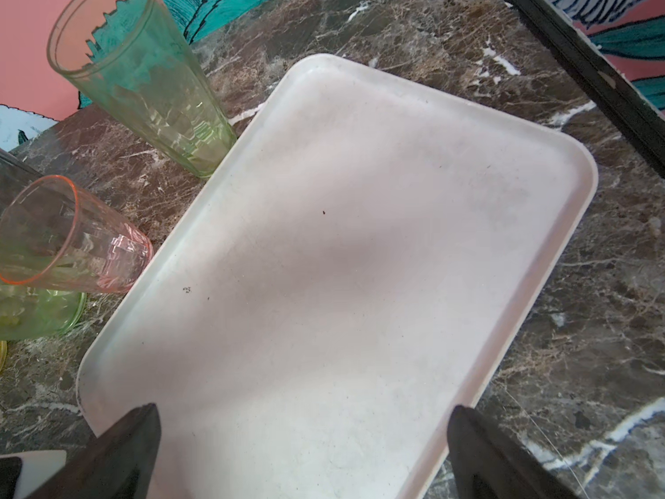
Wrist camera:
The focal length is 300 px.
With respect to the gripper, is the tall green tumbler seen at [160, 84] located on the left or on the right?
Left.
How much reach is still needed along the approach axis to get level with the tall green tumbler seen at [160, 84] in inches?
7.0 inches.
